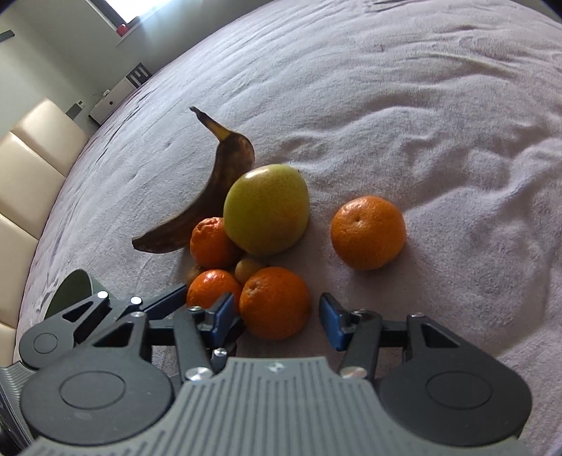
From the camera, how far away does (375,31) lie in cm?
31.8

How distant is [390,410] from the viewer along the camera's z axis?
4.3cm

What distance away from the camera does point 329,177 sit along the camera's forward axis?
0.216 metres

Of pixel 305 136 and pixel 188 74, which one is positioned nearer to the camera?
pixel 305 136

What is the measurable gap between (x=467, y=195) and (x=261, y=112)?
0.270 metres

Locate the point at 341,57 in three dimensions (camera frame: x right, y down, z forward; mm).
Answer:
(93, -258, 308)

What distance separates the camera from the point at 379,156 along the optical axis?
198 mm

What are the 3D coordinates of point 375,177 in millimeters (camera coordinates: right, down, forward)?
(76, -46, 192)

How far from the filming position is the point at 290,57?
38.8 cm

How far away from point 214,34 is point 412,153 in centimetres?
141.0

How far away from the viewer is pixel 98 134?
1.205 meters

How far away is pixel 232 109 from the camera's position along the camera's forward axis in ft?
1.220

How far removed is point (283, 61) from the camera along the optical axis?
0.393m

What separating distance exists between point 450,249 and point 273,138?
214 millimetres

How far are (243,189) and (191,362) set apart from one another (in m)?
0.132

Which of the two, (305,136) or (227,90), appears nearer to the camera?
(305,136)

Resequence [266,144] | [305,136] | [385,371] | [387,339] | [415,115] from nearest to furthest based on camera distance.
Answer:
[387,339] < [385,371] < [415,115] < [305,136] < [266,144]

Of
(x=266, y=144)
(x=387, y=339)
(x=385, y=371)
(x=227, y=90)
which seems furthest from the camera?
(x=227, y=90)

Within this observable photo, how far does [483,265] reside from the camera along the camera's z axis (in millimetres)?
124

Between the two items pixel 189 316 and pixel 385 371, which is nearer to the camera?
pixel 189 316

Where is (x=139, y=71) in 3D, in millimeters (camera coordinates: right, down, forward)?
(-1120, -1339, 1608)

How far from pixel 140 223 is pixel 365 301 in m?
0.324

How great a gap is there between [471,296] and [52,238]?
1.115 metres
